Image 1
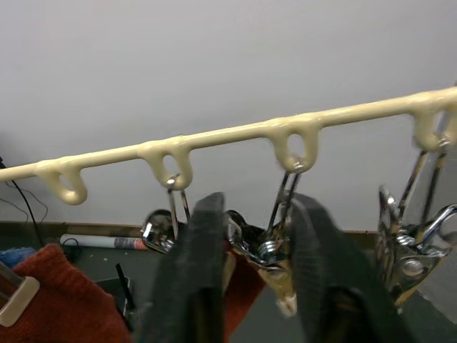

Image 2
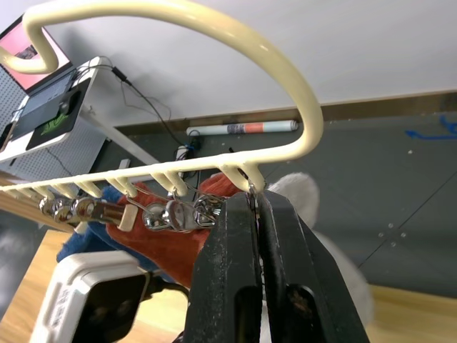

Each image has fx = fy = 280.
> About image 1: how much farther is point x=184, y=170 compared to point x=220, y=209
2.5 centimetres
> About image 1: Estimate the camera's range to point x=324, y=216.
8.3 centimetres
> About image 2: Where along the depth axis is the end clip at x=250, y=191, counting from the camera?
9.5 centimetres
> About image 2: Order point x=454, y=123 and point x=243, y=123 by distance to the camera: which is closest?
point x=454, y=123
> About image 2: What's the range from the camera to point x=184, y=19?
6.6 centimetres
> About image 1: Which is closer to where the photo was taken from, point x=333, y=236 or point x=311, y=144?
point x=333, y=236
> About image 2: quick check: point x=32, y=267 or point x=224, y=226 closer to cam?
point x=224, y=226
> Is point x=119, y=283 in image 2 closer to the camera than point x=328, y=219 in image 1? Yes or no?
no
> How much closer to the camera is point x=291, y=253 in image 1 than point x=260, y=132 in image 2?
122.3 centimetres
